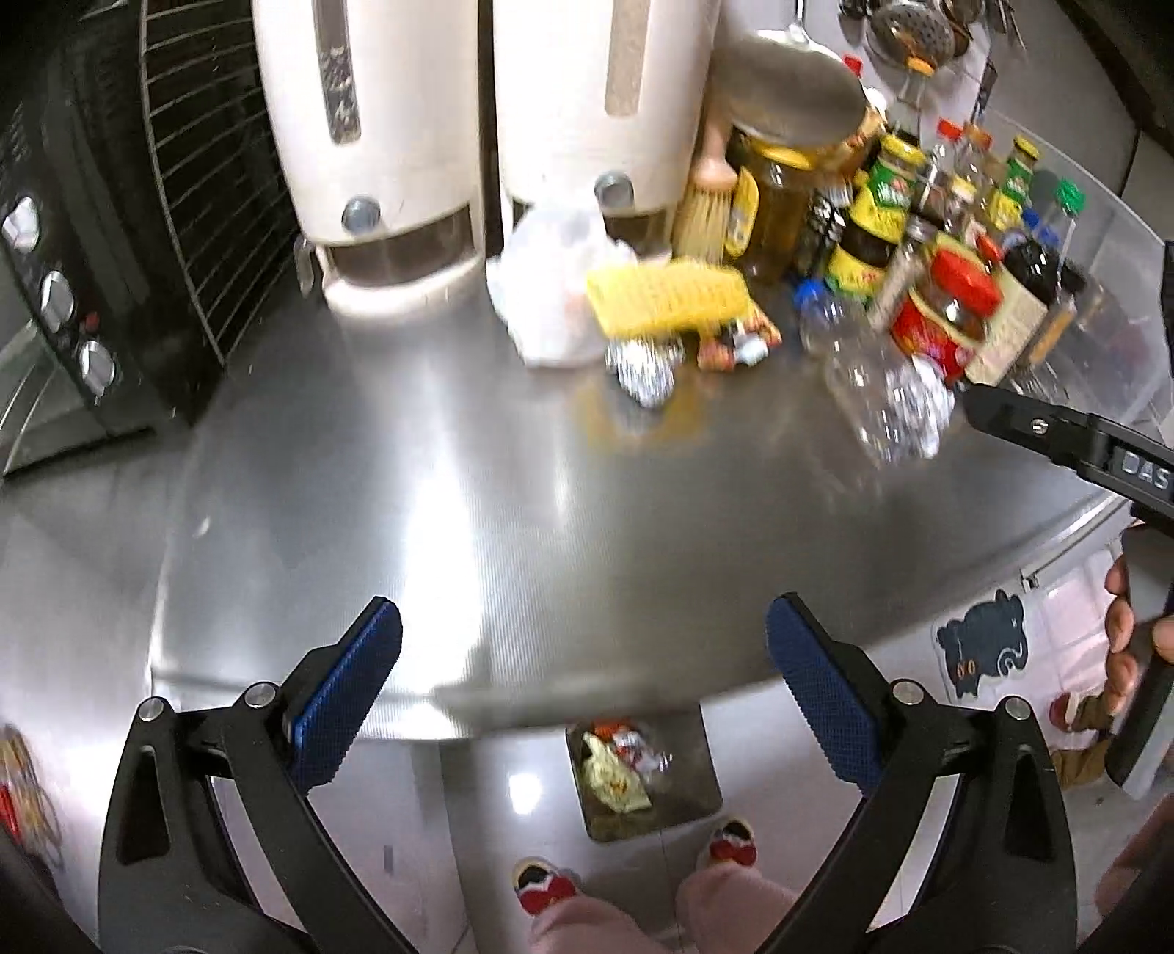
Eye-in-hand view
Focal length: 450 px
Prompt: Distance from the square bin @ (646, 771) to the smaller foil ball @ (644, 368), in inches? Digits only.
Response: 24

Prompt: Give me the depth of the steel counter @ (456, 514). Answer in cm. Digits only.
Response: 23

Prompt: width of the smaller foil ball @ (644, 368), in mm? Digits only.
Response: 38

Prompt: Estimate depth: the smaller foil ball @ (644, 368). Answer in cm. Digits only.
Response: 26

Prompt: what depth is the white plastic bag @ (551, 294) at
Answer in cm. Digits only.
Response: 25

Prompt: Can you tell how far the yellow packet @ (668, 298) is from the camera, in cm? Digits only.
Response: 24

